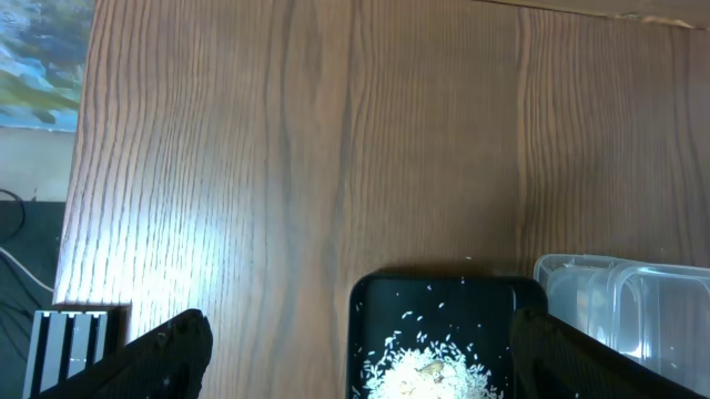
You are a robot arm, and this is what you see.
required lateral move for the black tray at 482,299: right
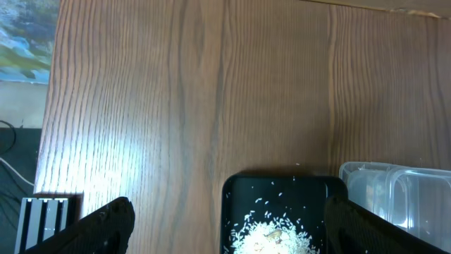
required lateral move for the black tray at 306,190: right
